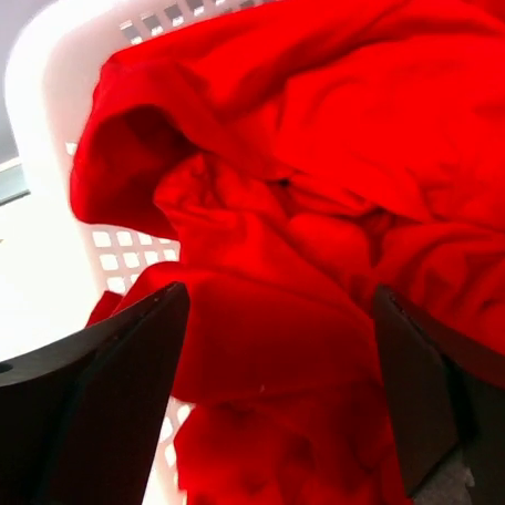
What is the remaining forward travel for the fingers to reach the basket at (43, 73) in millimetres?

About 79 mm

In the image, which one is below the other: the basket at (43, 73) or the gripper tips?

The gripper tips

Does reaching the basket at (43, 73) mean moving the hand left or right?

Left

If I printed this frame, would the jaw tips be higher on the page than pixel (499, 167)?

No

